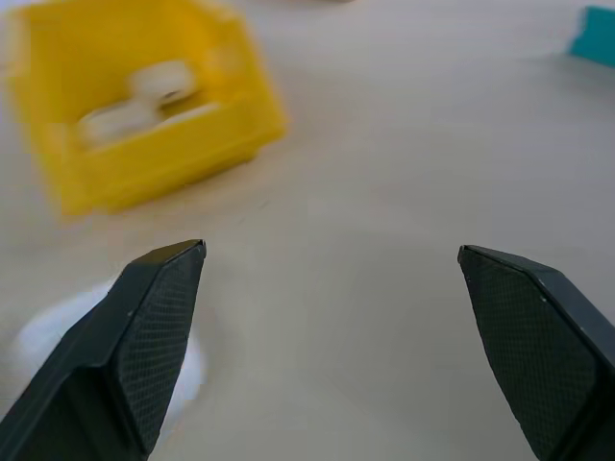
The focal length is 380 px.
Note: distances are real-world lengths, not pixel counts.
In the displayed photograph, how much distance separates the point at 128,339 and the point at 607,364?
7.4 cm

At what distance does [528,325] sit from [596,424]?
0.018 meters

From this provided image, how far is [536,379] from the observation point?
0.068m

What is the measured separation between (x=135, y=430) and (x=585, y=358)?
0.073m

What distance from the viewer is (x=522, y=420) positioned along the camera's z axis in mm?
72

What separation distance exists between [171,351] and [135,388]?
0.014 meters

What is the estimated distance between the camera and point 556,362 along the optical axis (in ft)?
0.210

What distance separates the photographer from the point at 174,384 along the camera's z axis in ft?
0.251

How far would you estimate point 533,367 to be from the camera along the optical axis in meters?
0.069

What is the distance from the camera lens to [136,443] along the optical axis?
0.063m

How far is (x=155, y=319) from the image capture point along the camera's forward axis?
0.223ft

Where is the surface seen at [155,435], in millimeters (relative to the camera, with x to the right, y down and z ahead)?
(-28, 37, 69)

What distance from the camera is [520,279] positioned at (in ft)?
0.244

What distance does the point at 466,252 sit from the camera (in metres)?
0.099

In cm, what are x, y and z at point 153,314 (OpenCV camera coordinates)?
(-2.7, 1.5, 6.7)

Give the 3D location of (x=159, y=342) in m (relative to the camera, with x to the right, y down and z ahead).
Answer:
(-0.027, 0.020, 0.069)
